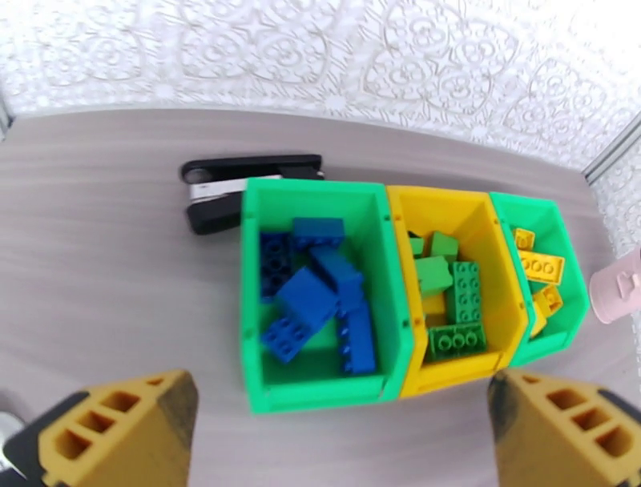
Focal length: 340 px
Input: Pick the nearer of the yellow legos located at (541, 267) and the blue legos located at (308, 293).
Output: the blue legos
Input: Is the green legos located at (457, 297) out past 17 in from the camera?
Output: no
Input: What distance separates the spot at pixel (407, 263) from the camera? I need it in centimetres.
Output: 25.9 cm
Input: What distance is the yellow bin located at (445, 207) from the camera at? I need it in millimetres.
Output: 321 mm
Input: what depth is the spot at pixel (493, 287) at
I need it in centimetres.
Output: 30.2 cm
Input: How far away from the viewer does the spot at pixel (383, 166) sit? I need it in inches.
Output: 16.0 in
